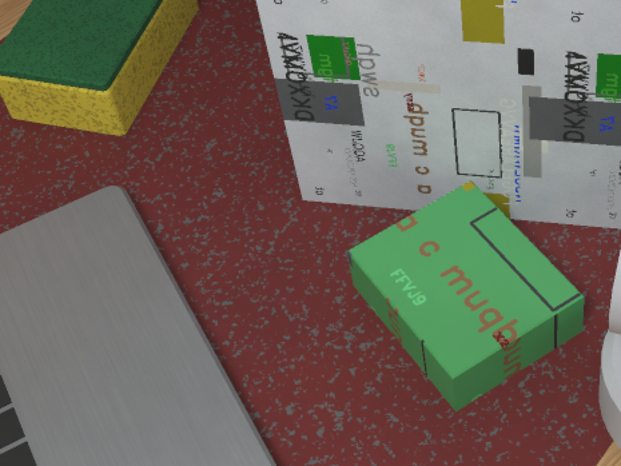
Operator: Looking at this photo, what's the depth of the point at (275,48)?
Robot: It's about 0.514 m away.
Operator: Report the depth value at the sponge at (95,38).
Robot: Looks like 0.630 m.
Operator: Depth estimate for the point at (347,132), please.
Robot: I'd estimate 0.545 m.
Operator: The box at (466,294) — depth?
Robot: 0.511 m from the camera.
